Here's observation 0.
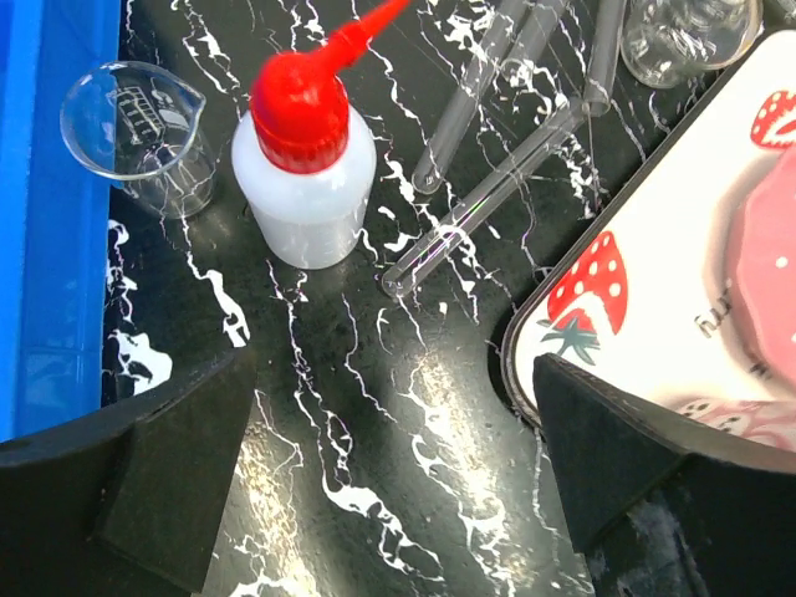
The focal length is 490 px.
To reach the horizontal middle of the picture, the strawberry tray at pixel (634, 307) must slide left.
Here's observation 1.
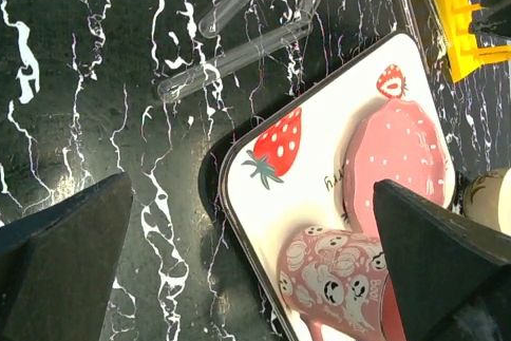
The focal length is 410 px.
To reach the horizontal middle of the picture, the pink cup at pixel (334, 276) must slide left.
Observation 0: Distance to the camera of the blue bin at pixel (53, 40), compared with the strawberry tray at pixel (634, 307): closer.
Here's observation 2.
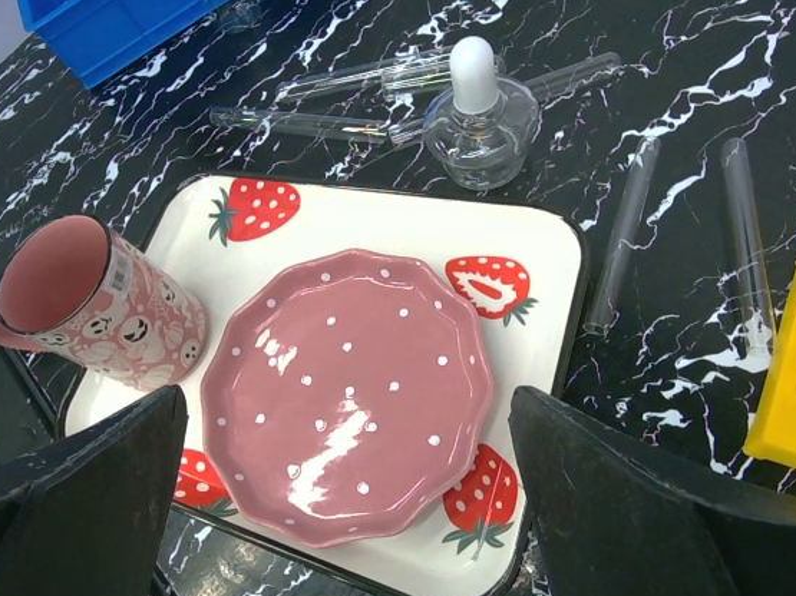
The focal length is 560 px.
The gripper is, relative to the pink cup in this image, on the right.
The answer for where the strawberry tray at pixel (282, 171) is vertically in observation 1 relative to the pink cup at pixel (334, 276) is up.
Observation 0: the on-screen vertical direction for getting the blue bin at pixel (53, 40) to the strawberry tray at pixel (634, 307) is down
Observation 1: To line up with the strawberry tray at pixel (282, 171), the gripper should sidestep right.
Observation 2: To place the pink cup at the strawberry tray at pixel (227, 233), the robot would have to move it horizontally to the right in the image.
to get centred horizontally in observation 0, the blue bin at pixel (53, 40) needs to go right.
